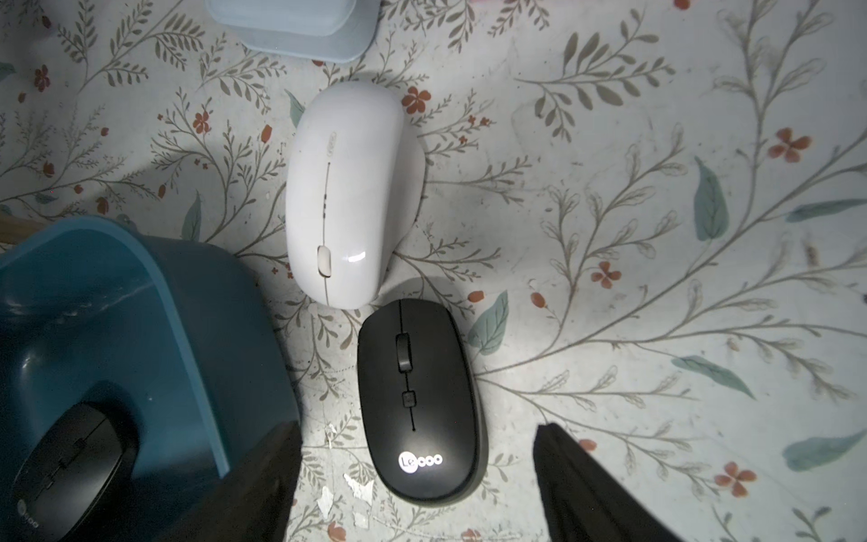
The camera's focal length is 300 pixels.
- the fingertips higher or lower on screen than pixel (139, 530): higher
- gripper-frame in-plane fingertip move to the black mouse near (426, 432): right by 2mm; down by 38mm
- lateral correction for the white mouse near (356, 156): left
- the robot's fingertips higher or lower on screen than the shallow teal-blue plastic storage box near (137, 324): lower
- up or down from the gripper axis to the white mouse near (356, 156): up
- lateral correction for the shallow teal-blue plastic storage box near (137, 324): left
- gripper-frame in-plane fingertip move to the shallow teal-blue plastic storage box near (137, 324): left by 196mm; down by 39mm
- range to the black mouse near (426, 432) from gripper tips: 49mm
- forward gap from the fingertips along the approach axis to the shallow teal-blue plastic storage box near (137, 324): 105mm
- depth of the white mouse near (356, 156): 141mm
